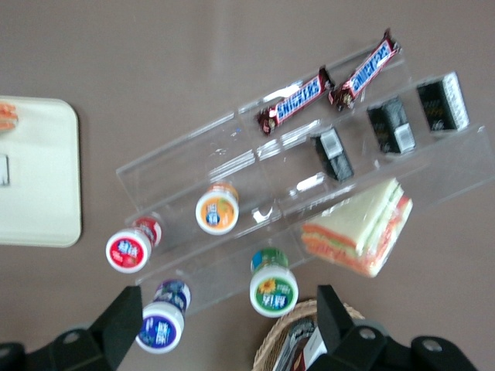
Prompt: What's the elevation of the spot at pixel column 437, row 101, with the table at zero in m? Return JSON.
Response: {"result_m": 0.120}

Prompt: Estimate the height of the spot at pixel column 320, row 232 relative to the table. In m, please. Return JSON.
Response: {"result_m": 0.190}

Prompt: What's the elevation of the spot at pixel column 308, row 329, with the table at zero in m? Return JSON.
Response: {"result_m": 0.069}

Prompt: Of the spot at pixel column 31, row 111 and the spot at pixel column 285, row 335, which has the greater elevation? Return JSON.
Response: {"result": "spot at pixel column 285, row 335"}

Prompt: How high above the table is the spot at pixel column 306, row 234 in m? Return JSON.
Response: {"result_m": 0.161}

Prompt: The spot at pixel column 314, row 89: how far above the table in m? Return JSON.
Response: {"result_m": 0.045}

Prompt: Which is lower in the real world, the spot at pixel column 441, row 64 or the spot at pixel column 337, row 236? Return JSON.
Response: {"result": "spot at pixel column 441, row 64"}

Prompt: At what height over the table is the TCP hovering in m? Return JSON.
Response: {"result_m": 0.395}

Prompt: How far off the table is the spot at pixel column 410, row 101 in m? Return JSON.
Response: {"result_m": 0.019}

